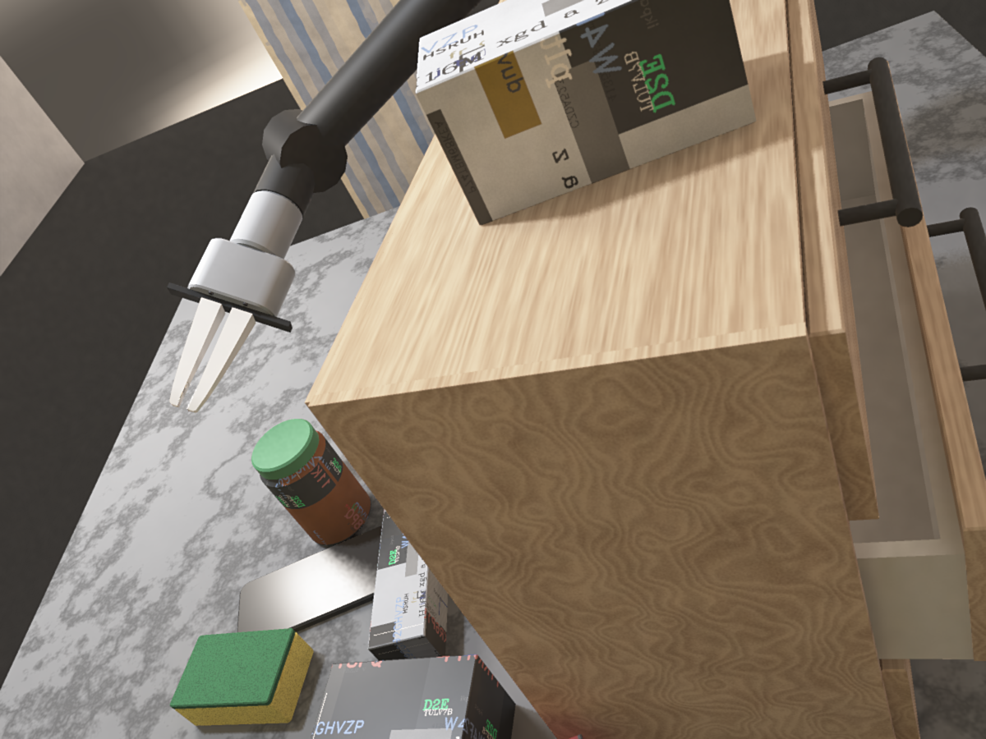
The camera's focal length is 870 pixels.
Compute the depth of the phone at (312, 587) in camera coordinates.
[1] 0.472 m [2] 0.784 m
2
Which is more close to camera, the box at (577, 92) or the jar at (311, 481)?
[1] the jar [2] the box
2
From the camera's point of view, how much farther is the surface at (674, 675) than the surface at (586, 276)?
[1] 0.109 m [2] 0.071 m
1
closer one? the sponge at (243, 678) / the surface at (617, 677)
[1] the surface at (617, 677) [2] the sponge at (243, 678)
1
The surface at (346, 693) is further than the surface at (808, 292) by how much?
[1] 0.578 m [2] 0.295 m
2
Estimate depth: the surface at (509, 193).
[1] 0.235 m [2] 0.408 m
2
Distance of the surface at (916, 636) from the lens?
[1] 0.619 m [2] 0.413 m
2
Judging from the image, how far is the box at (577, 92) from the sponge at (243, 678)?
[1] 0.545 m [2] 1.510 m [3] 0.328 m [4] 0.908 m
1
